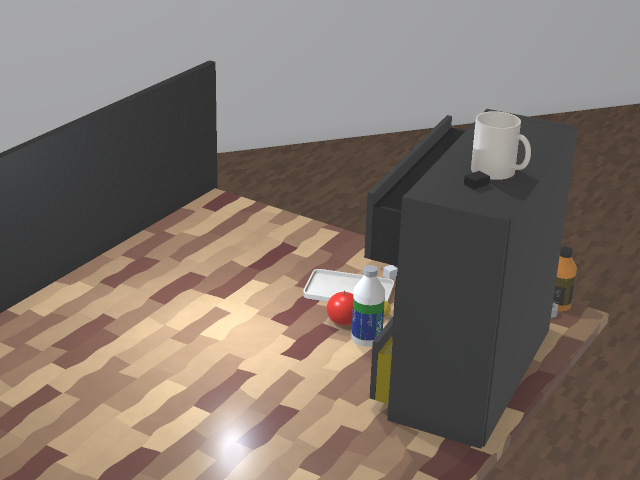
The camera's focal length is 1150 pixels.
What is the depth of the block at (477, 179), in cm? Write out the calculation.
Physical size: about 4.7 cm
Opposite edges: (464, 184), (489, 176)
Size in pixels = sqrt((489 - 464)^2 + (184 - 176)^2) = 26 px
Distance = focal length * physical size / size in pixels = 1150 * 4.7 / 26 = 207.9 cm
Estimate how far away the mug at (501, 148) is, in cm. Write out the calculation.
Physical size: about 13.0 cm
Opposite edges: (499, 179), (505, 113)
Size in pixels = sqrt((505 - 499)^2 + (179 - 113)^2) = 66 px
Distance = focal length * physical size / size in pixels = 1150 * 13.0 / 66 = 226.5 cm
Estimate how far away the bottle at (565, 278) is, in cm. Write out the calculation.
Physical size: about 15.0 cm
Opposite edges: (561, 310), (570, 248)
Size in pixels = sqrt((570 - 561)^2 + (310 - 248)^2) = 63 px
Distance = focal length * physical size / size in pixels = 1150 * 15.0 / 63 = 273.8 cm
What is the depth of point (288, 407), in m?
2.319
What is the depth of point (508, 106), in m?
6.169
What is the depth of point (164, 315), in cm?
261.1
